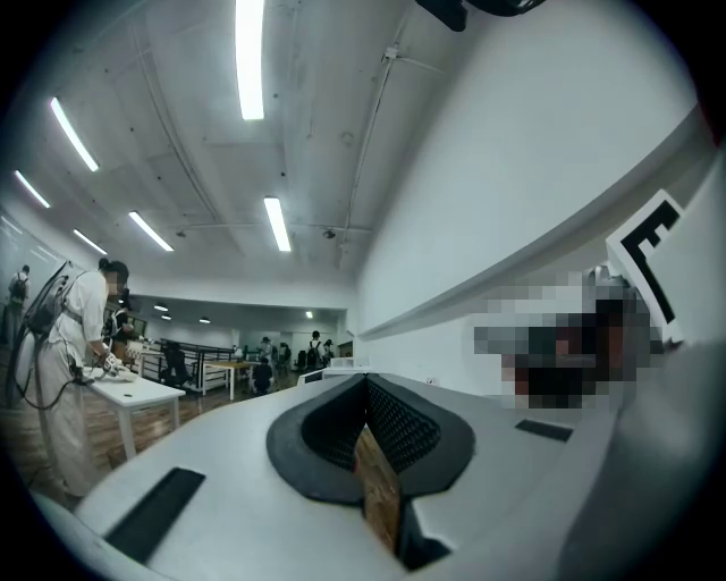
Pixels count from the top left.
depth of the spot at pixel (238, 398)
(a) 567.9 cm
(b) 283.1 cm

(b) 283.1 cm

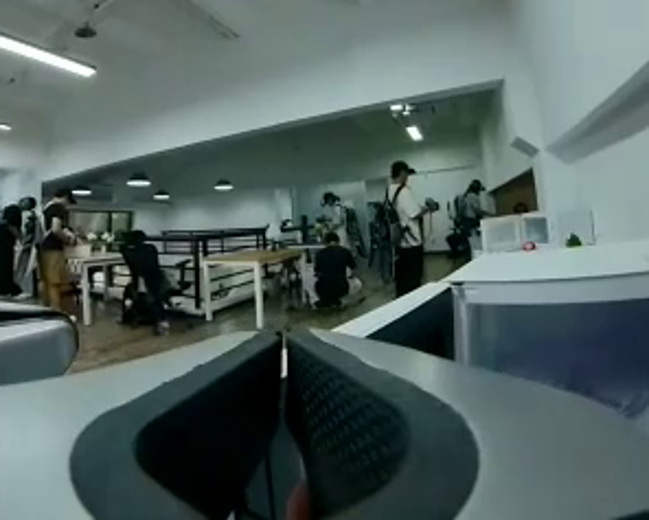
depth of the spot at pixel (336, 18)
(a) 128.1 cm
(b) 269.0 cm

(b) 269.0 cm

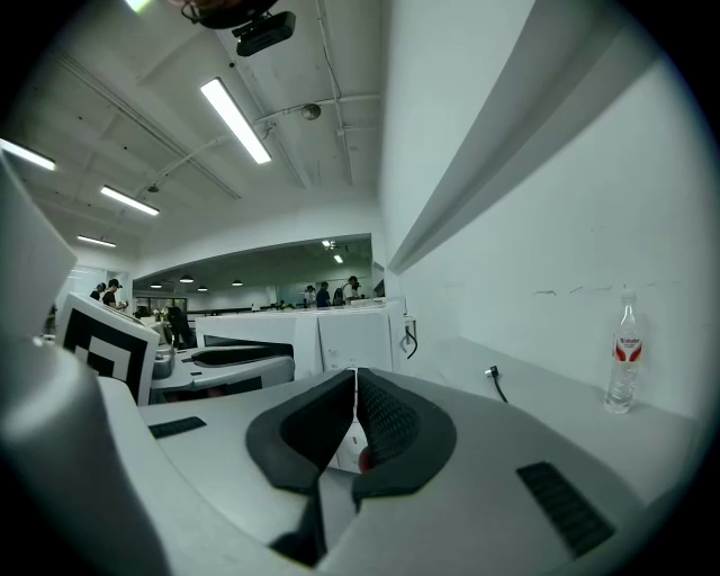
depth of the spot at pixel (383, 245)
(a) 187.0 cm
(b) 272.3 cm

(b) 272.3 cm

